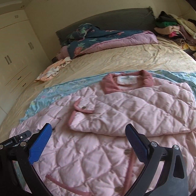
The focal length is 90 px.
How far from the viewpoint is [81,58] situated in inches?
40.87

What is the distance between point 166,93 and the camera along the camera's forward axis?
246 mm

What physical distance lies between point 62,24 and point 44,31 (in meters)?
0.603

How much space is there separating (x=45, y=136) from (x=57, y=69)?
1.045 m

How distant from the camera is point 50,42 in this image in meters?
1.915

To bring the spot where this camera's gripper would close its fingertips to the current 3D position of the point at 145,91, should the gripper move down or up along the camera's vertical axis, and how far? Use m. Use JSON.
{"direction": "up", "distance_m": 0.061}

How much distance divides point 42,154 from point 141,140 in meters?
0.302

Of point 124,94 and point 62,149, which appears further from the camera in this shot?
point 124,94

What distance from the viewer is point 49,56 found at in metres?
2.259

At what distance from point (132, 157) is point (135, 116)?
105 millimetres

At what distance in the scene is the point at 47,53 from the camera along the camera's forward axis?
7.216 ft

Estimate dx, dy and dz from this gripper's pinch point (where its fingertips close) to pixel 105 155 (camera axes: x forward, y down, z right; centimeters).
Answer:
(6.8, 10.2, 3.3)

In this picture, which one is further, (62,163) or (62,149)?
(62,149)

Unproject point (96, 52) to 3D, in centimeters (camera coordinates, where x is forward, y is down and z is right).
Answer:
(103.3, -55.3, -0.7)

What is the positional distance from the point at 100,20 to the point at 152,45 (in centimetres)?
118.6

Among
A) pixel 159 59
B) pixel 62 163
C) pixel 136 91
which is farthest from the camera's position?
pixel 159 59

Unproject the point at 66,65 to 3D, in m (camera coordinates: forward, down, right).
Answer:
(1.041, -0.400, -0.377)

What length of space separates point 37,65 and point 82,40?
5.165 feet

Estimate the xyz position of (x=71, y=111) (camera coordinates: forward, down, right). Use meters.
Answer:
(0.344, 0.053, -0.101)

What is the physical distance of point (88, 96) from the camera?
0.394 meters

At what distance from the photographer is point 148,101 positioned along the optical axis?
0.831 ft

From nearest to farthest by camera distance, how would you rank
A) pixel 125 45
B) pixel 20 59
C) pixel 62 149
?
pixel 62 149, pixel 125 45, pixel 20 59

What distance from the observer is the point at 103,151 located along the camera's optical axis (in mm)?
206

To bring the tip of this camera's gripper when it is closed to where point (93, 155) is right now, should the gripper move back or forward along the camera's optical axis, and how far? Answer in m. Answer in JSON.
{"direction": "forward", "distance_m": 0.072}

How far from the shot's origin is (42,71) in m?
2.111

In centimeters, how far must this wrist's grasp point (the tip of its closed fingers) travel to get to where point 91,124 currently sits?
12.7

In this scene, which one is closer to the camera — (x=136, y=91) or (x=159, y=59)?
(x=136, y=91)
